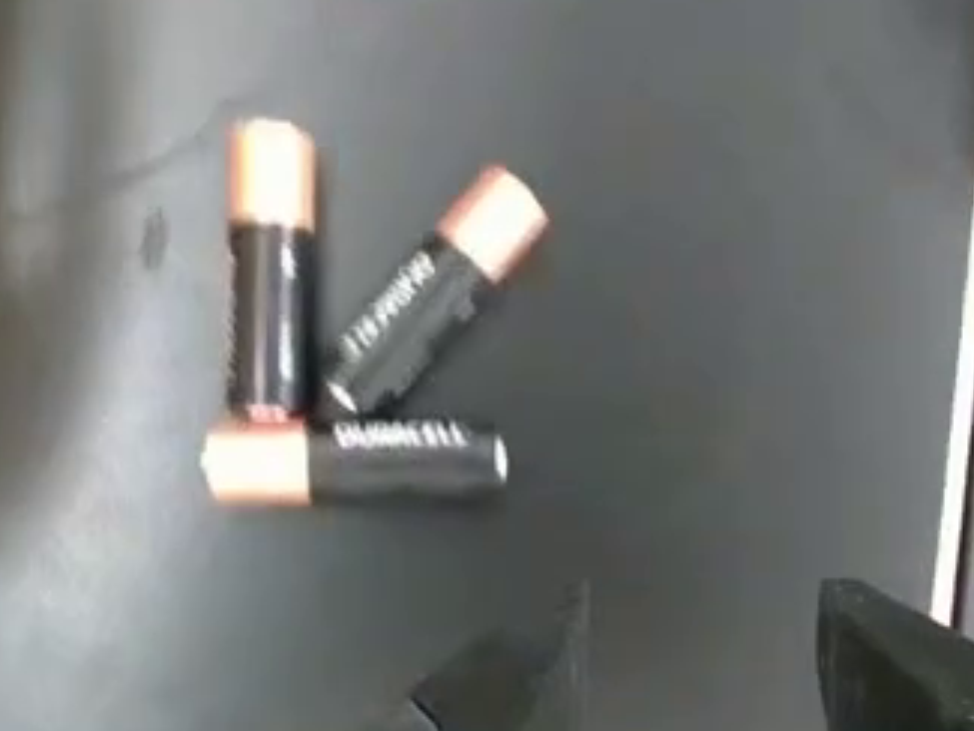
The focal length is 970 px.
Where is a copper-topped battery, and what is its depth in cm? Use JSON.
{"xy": [472, 253], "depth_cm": 17.8}
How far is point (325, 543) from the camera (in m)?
0.18
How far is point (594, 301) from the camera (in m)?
0.19
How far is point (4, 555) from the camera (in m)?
0.17
